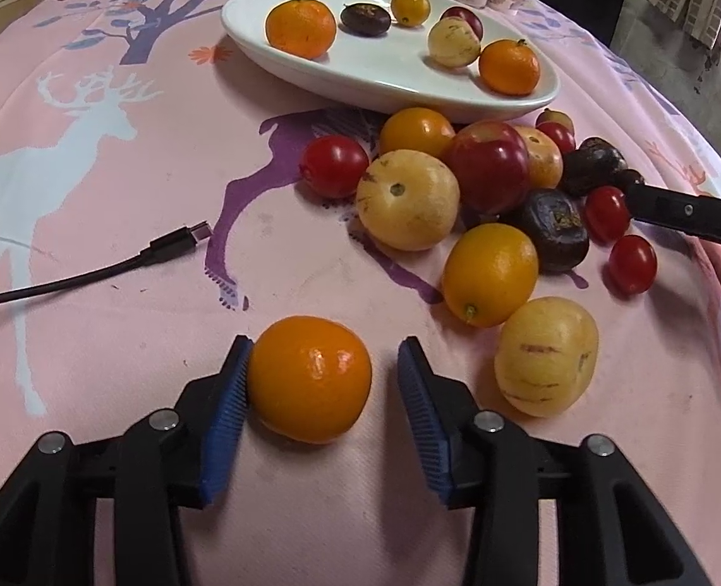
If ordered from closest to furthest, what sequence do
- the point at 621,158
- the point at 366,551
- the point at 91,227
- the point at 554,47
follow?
the point at 366,551 < the point at 91,227 < the point at 621,158 < the point at 554,47

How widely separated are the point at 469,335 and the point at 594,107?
0.305 m

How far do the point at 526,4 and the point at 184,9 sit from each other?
56.0 cm

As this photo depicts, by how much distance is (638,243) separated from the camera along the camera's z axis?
162 millimetres

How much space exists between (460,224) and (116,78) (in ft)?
0.815

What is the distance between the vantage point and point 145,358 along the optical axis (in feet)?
0.387

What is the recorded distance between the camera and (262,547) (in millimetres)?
95

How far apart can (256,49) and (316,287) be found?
0.135 meters

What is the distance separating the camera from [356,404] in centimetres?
10.5

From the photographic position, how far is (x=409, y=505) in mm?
110

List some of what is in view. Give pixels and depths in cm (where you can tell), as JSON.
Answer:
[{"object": "orange mandarin", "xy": [309, 380], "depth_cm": 10.0}, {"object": "pale yellow melon-like fruit", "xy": [546, 354], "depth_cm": 10.8}, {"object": "white oval plate", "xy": [382, 79]}, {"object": "black USB cable", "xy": [16, 291]}]

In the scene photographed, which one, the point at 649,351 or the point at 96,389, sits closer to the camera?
the point at 96,389

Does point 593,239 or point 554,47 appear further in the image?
point 554,47

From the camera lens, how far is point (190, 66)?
219 mm

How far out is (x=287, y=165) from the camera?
0.181 meters

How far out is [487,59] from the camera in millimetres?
227

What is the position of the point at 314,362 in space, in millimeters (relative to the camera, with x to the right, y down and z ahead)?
(-12, 19, 102)

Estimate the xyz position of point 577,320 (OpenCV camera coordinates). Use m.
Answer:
(0.072, 0.011, 0.114)
